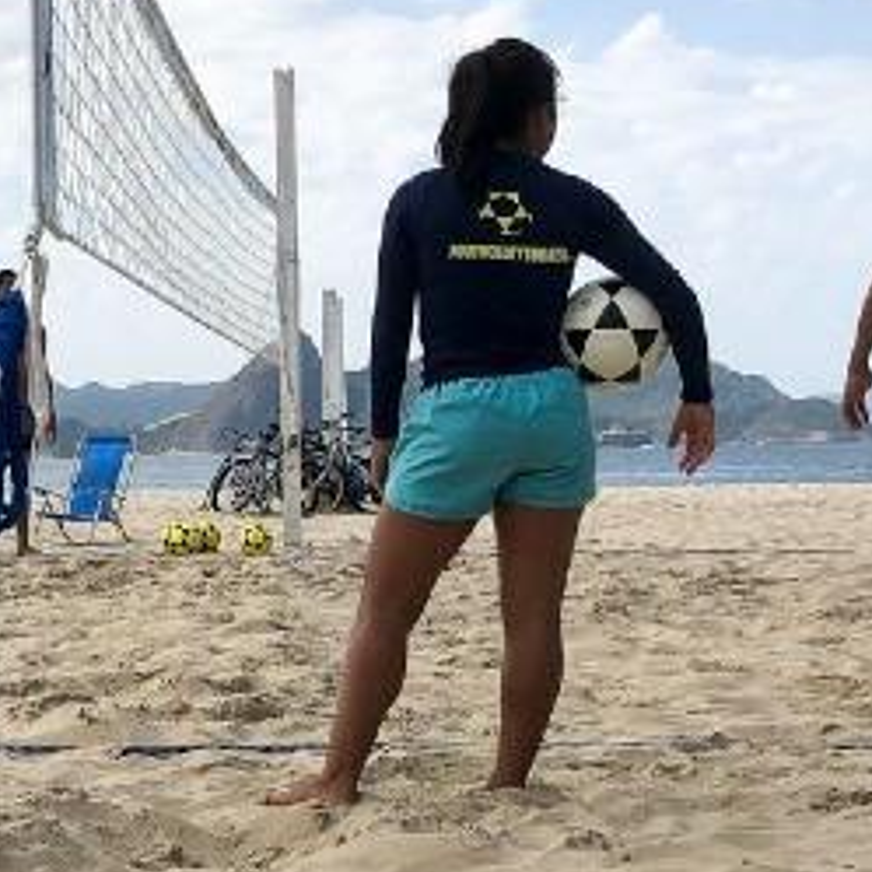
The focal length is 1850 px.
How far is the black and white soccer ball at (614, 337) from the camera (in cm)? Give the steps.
Opposite edges: (610, 277), (610, 385)
True size ≈ 20.8 cm
Size in pixels = 385 - 277 = 108 px
Distance from the camera = focal length × true size / size in pixels = 1850 × 20.8 / 108 = 356.3 cm
